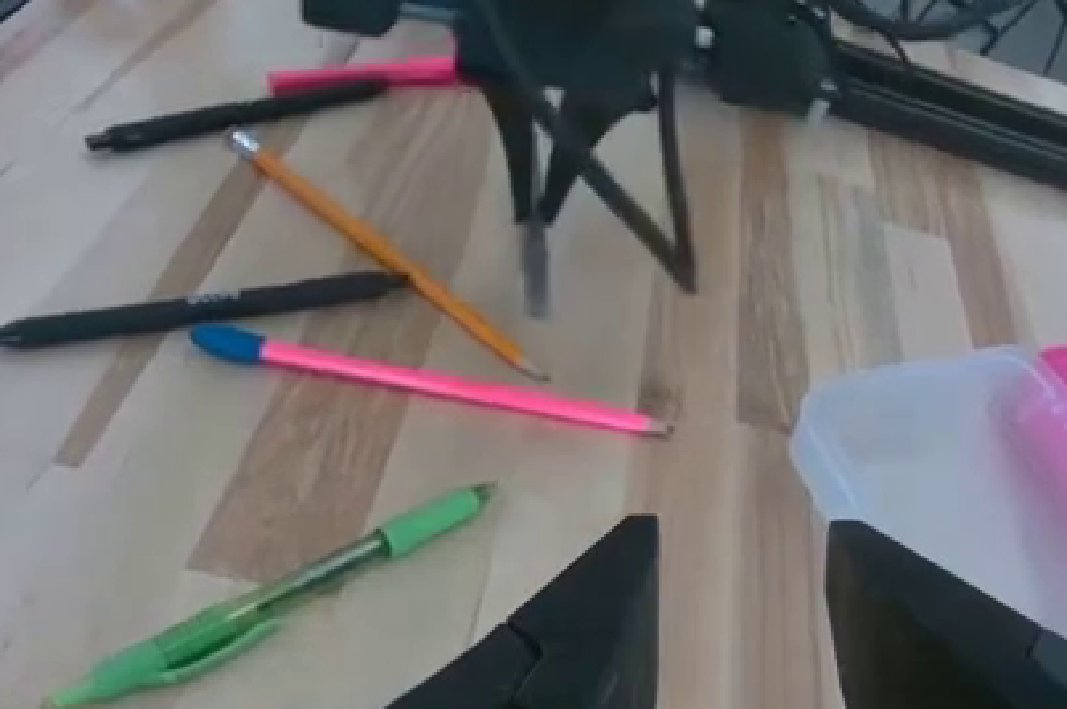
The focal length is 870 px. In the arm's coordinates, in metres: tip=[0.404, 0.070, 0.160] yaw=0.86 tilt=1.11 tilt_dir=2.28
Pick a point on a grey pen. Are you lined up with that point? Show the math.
Grey pen: at (533, 260)
Spot straight below the gripper: below the image
Offset right in the image ≈ -0.020 m
Offset up in the image ≈ 0.252 m
Image right, in the arm's axes = (cos(yaw), sin(yaw)) = (cos(0.86), sin(0.86)) = (0.652, 0.758)
Image up, in the arm's axes = (-sin(yaw), cos(yaw)) = (-0.758, 0.652)
Move = offset right × image right + offset up × image up = -0.020 × (0.652, 0.758) + 0.252 × (-0.758, 0.652) = (-0.204, 0.149) m
New position = tip + move = (0.404, 0.070) + (-0.204, 0.149) = (0.200, 0.219) m
Distance to move = √((-0.204)² + 0.149²) = 0.253 m
Lined up (within 0.02 m)? 0.253 ≥ 0.02, so no
